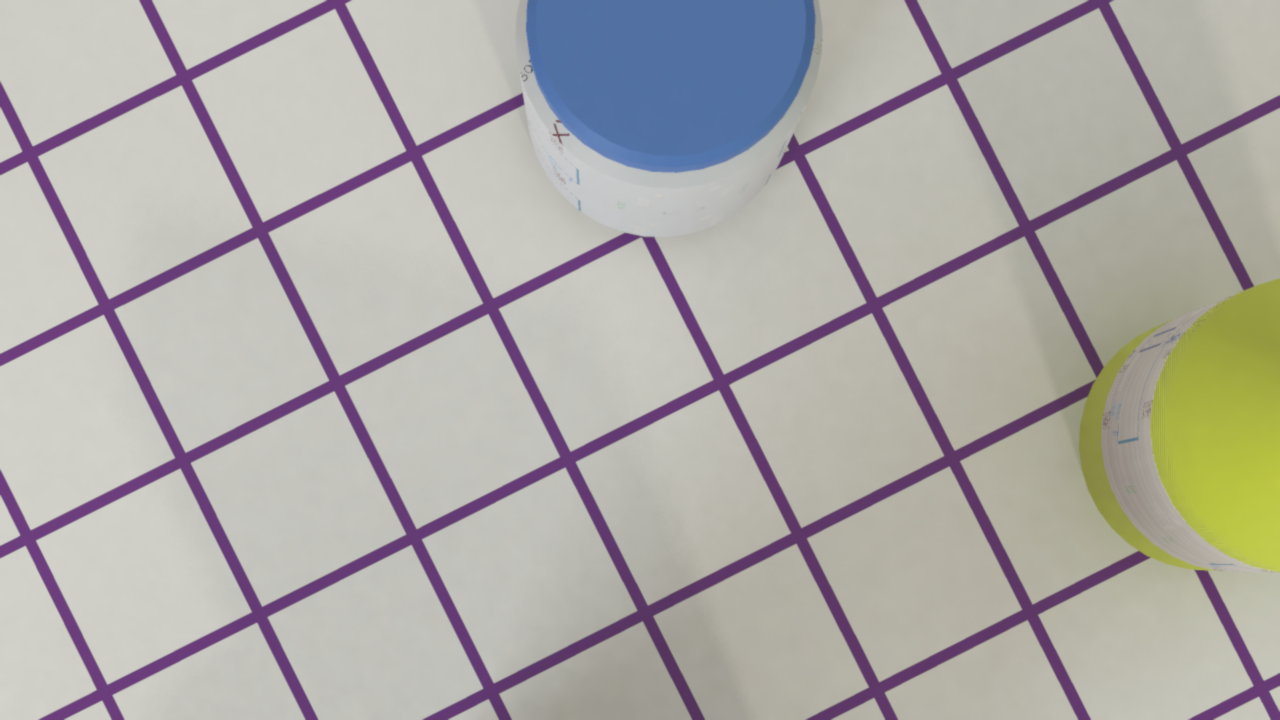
**Question:** Could you check if the surface at <1128, 413> is closer to the camera than 100 cm? Write 1 for yes and 0 for no.
**Answer:** 1

**Question:** How far is the surface at <1117, 524> from where the picture was taken? Answer in a sentence.
**Answer:** That's 87.2 cm.

**Question:** depth of the surface at <1249, 524>
Tell me briefly.
**Answer:** Estimated at 73.6 cm.

**Question:** What's the length of the vector from the surface at <723, 45> to the surface at <1128, 413>? Tell me briefly.
**Answer:** Close to 12.9 cm.

